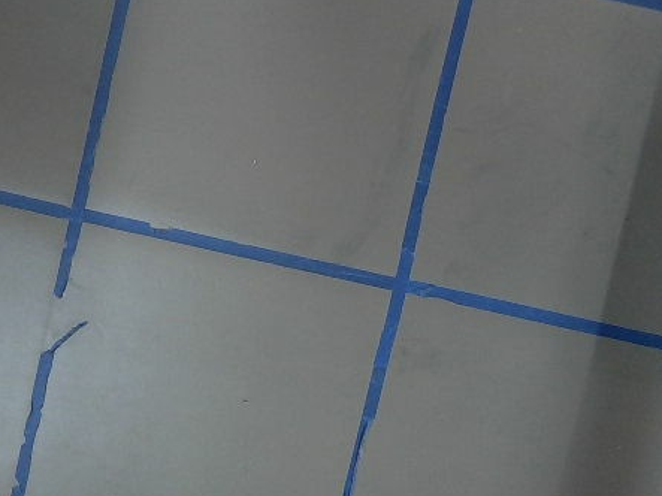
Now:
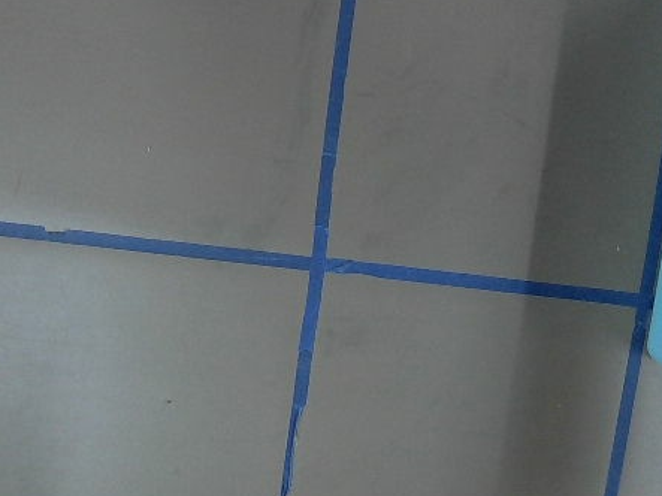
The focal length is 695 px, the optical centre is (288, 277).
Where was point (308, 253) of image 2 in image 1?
[392, 273]
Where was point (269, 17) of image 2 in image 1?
[381, 50]
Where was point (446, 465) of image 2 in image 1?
[504, 493]
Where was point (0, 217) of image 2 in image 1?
[111, 210]
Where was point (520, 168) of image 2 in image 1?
[604, 213]
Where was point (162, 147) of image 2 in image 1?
[267, 160]
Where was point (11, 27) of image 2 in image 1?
[142, 38]
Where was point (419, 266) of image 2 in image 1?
[497, 297]
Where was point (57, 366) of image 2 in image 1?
[145, 355]
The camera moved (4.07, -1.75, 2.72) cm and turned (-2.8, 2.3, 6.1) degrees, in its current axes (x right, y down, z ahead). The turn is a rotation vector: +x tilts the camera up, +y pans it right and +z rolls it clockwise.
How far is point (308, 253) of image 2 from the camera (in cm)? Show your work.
Match in image 1: (392, 273)
Lens distortion: small
Without the rotation = (392, 273) rotated by (2.8, -2.3, -6.1) degrees = (361, 230)
Shift in x = 361 − 308 = 53 px
Pixels from centre = 361 − 288 = 73 px
Depth = (focal length × move right − pixels from centre × move ahead) ÷ shift = (695 × 4.07 − 73 × 2.72) ÷ 53 = (2828.65 − 198.56) ÷ 53 = 2630.09 ÷ 53 = 49.6 cm
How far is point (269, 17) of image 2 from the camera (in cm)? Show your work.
Match in image 1: (381, 50)
Lens distortion: small
Without the rotation = (381, 50) rotated by (2.8, -2.3, -6.1) degrees = (327, 6)
Shift in x = 327 − 269 = 58 px
Pixels from centre = 327 − 288 = 39 px
Depth = (focal length × move right − pixels from centre × move ahead) ÷ shift = (695 × 4.07 − 39 × 2.72) ÷ 58 = (2828.65 − 106.08) ÷ 58 = 2722.57 ÷ 58 = 46.9 cm
